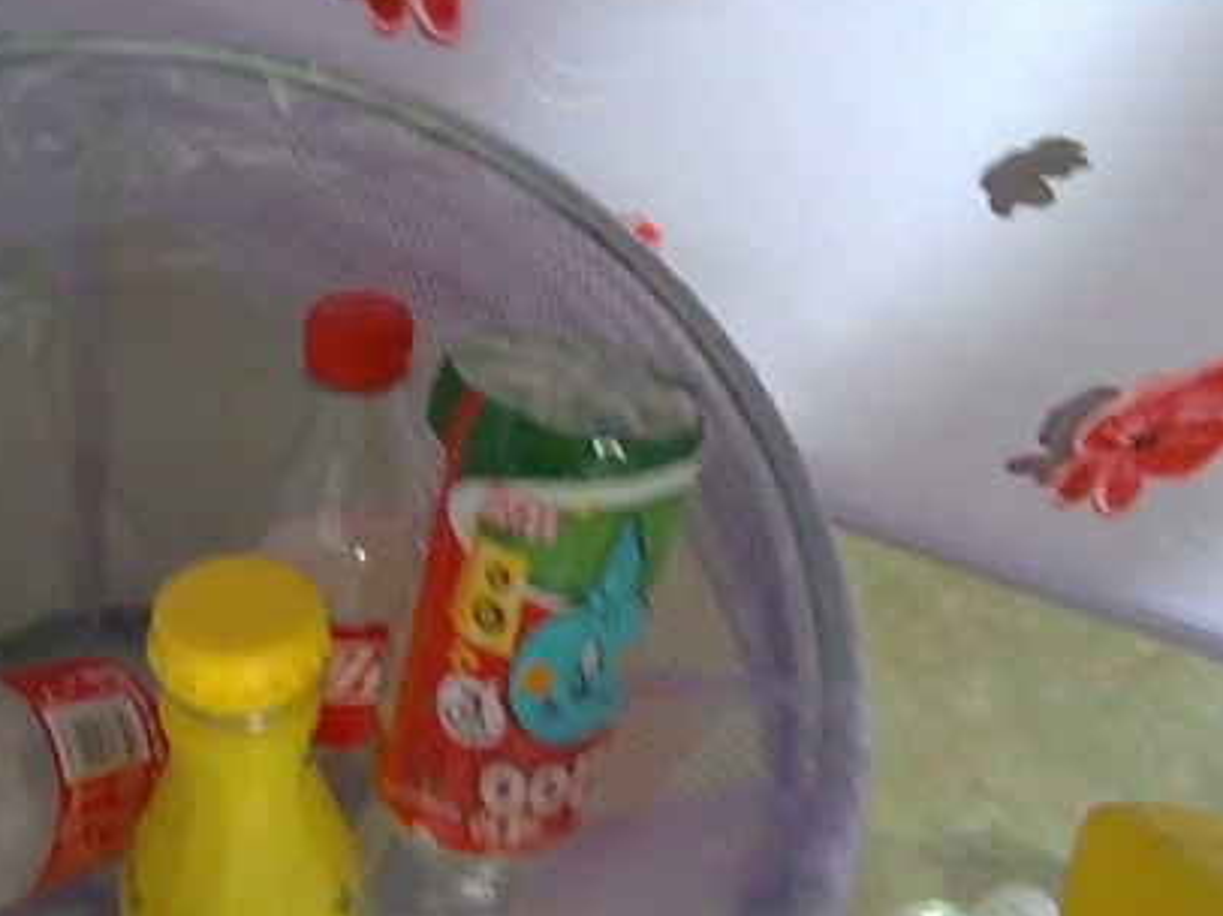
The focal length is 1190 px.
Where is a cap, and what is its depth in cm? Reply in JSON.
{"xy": [236, 643], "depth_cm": 27.9}
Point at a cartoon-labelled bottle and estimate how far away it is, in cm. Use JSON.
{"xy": [570, 444], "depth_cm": 24.5}
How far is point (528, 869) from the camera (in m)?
0.29
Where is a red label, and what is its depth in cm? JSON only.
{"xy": [94, 715], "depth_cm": 33.6}
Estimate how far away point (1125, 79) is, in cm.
44.0
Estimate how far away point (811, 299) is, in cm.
54.6
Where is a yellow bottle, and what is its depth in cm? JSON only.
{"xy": [236, 884], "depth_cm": 30.2}
